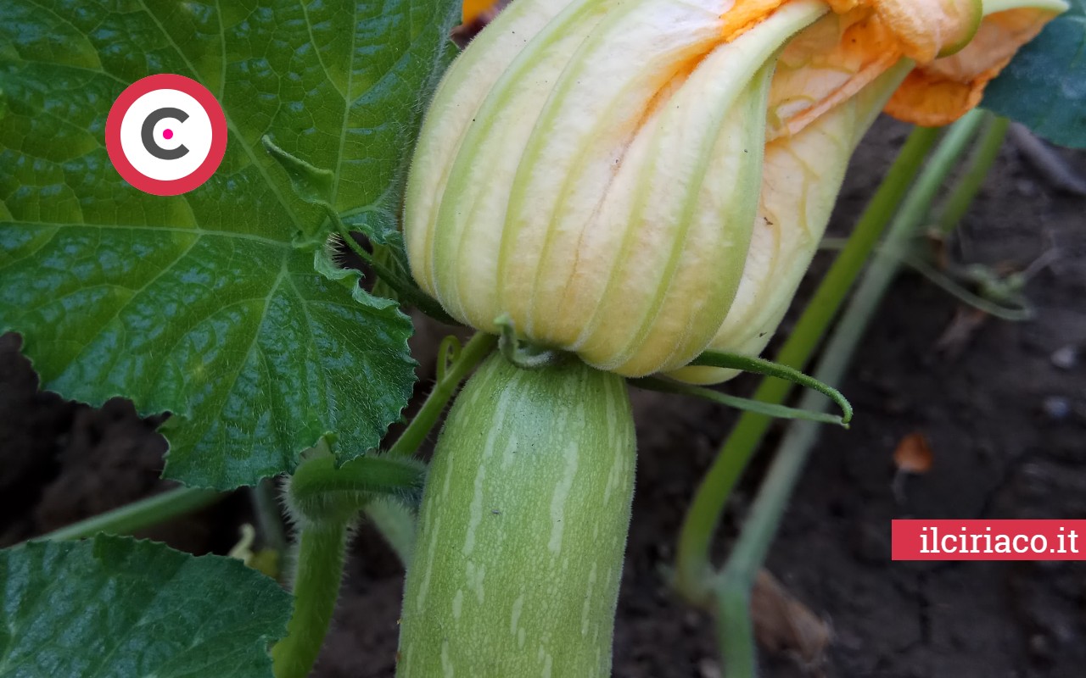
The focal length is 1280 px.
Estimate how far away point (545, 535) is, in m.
0.25
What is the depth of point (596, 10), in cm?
24.3
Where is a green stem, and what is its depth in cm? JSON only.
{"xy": [808, 432], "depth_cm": 40.4}
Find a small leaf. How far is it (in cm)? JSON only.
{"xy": [303, 175], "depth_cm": 24.6}
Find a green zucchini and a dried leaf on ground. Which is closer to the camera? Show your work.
Green zucchini: at (523, 529), depth ≈ 25.3 cm
Dried leaf on ground: at (787, 623), depth ≈ 40.3 cm
Compare the depths: 25.3 < 40.3
Closer to the camera: green zucchini
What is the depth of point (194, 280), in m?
0.25
